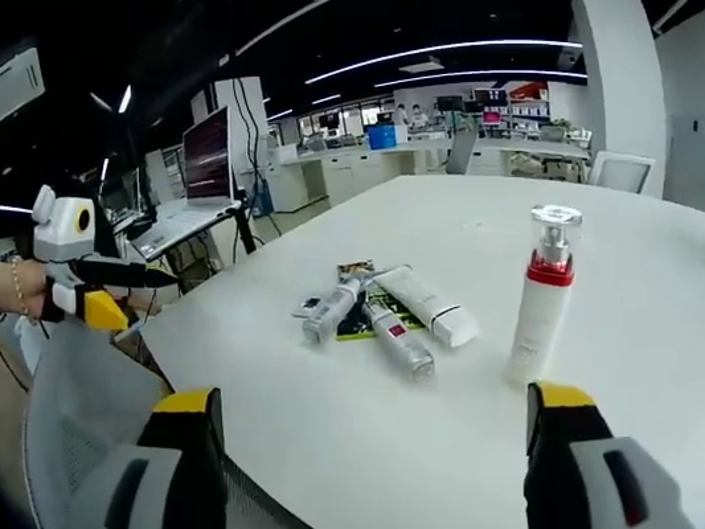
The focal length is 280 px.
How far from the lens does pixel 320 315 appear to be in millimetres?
337

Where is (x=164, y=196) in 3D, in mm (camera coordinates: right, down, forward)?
(-3977, -1422, 4765)

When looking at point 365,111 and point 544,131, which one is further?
point 365,111

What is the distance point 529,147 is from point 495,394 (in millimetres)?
2612

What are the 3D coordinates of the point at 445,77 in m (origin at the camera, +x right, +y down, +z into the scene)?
(1.945, -4.137, 4.856)

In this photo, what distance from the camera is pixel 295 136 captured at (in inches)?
215.59

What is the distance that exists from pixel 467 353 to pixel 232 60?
58.9 cm

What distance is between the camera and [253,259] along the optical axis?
0.635 m

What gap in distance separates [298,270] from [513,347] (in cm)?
41.3

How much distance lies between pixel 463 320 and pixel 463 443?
5.37 inches

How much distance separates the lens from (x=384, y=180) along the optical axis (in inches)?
108.75

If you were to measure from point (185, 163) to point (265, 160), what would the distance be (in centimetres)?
333.1

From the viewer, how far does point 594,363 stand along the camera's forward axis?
0.643 ft

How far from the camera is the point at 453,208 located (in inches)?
27.27

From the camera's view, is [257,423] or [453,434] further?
[257,423]

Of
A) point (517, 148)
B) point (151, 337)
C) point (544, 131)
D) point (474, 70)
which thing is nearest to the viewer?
point (151, 337)

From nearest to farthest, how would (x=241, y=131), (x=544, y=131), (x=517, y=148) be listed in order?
(x=517, y=148)
(x=544, y=131)
(x=241, y=131)

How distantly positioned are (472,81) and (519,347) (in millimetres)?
6687

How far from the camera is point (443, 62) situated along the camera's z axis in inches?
182.41

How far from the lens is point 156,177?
461.7 centimetres

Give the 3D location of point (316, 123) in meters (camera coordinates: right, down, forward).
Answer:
(-0.807, -3.012, 5.399)

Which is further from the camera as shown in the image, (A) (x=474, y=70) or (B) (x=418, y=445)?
(A) (x=474, y=70)

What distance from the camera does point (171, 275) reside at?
0.967ft
